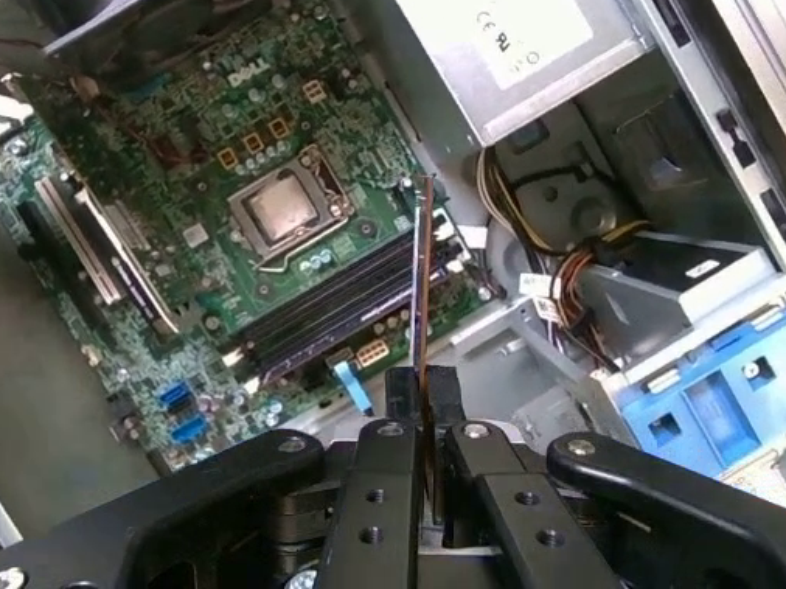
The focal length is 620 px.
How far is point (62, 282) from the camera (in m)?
0.39
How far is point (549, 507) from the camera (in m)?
0.09
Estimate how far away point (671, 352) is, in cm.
24.2
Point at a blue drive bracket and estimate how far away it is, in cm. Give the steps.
Pixel: (738, 393)
Opposite edges: (704, 346), (762, 447)
Apparent size = √((762 − 704)² + (447 − 346)²) = 116 px
Real size ≈ 4.4 cm
Depth = focal length × real size ÷ apparent size = 620 × 4.4 ÷ 116 = 23.5 cm
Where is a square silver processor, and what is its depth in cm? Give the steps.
Pixel: (286, 209)
Opposite edges: (245, 236), (336, 178)
Apparent size = √((336 − 245)² + (236 − 178)²) = 108 px
Real size ≈ 6.8 cm
Depth = focal length × real size ÷ apparent size = 620 × 6.8 ÷ 108 = 39.0 cm
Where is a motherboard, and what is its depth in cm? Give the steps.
Pixel: (210, 216)
Opposite edges: (50, 294), (408, 149)
Apparent size = √((408 − 50)² + (294 − 149)²) = 386 px
Real size ≈ 24.4 cm
Depth = focal length × real size ÷ apparent size = 620 × 24.4 ÷ 386 = 39.2 cm
